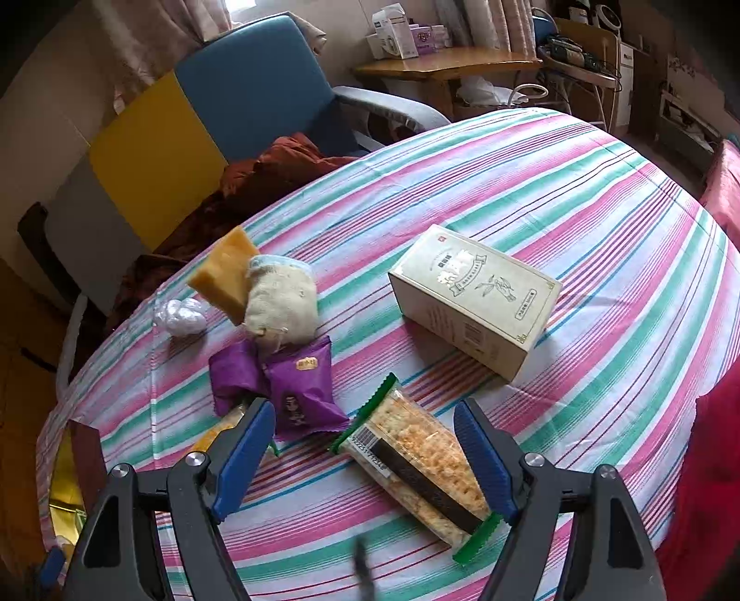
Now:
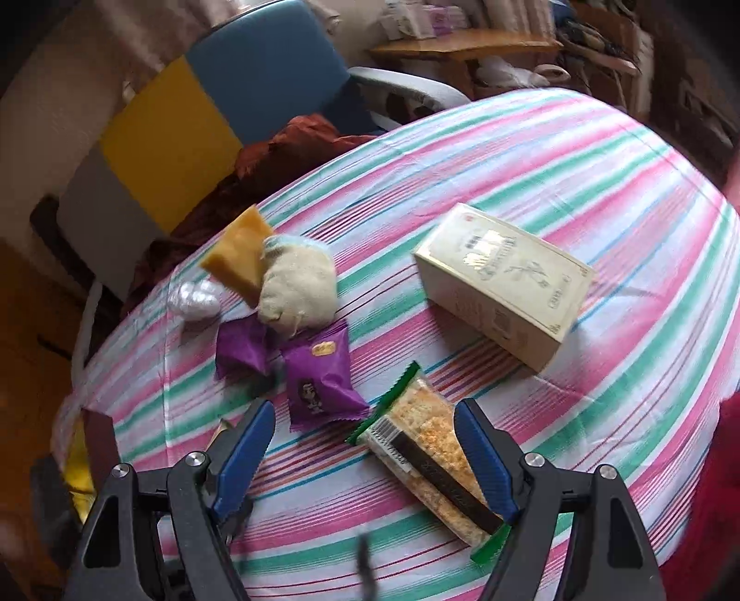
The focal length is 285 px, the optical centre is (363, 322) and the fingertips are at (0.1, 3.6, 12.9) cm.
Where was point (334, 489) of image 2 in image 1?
[318, 497]
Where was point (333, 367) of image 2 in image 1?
[315, 381]
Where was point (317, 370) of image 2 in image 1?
[300, 384]
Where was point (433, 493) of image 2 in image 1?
[412, 496]
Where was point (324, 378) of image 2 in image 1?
[307, 391]
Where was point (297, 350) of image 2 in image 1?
[281, 364]
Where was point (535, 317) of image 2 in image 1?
[503, 329]
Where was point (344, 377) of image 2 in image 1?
[325, 391]
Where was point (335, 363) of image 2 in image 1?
[317, 377]
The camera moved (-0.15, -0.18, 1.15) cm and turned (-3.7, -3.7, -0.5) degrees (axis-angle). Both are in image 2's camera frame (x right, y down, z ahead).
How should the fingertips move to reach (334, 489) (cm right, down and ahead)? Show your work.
Match in image 1: (318, 497)
Lens distortion: too large to triangulate
Depth by eye ≈ 15.8 cm
Right of the camera ≈ -1.9 cm
Down from the camera ≈ 10.7 cm
From the fingertips = (right, down, depth) - fingertips = (-1.9, 10.7, 15.8) - (0.1, 3.6, 12.9) = (-2.0, 7.1, 2.9) cm
Would closing now pinch that exact spot? no
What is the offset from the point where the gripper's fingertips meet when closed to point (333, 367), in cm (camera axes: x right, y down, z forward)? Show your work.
Match in image 1: (315, 381)
Lens distortion: small
With the camera's turn undone = (315, 381) rotated by (3.7, 3.7, 0.5) degrees = (334, 361)
Disparity in y = 361 - 367 = -6 px, too small to triangulate
Depth by eye ≈ 16.9 cm
Right of the camera = (x - centre x) · depth / focal length = (333 - 363) · 16.9 / 285 = -1.8 cm
Down from the camera = (y - centre y) · depth / focal length = (367 - 322) · 16.9 / 285 = 2.7 cm
From the fingertips = (right, down, depth) - fingertips = (-1.8, 2.7, 16.9) - (0.1, 3.6, 12.9) = (-1.9, -0.9, 4.0) cm
Would closing now pinch that exact spot? no
